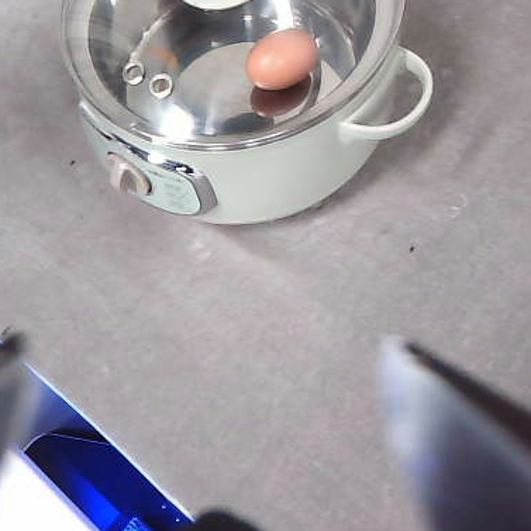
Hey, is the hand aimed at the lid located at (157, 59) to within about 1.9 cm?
No.
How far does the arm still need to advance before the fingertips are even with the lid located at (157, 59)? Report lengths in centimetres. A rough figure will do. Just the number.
45
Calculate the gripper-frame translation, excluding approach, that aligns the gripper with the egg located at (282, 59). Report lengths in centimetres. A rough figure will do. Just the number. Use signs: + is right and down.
[+5, -2]
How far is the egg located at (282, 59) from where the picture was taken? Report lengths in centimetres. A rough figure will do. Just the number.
45
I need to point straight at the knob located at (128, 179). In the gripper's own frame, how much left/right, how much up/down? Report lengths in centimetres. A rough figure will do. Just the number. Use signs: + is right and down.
[-6, +6]
